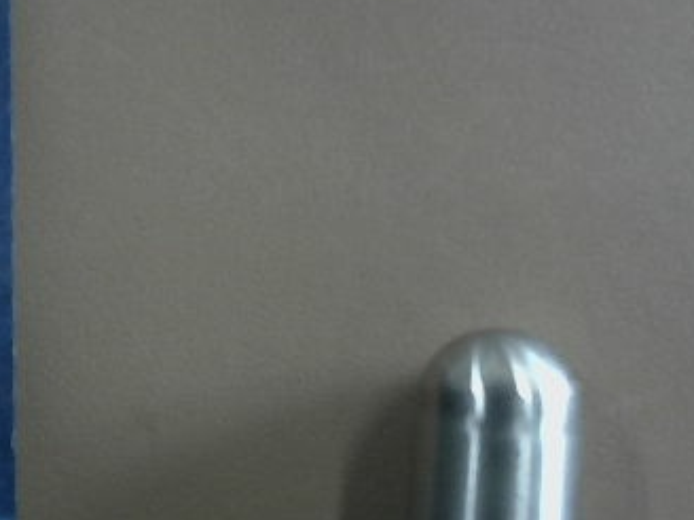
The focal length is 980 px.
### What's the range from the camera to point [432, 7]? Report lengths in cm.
Point [432, 7] sits about 15.7 centimetres away.

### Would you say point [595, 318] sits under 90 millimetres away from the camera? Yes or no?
no

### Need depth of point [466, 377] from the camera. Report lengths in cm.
Depth: 13.9 centimetres.

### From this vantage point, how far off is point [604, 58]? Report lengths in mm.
That's 154 millimetres.

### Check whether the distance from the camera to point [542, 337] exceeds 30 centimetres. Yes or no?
no

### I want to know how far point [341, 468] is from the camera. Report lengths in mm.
Point [341, 468] sits about 156 millimetres away.

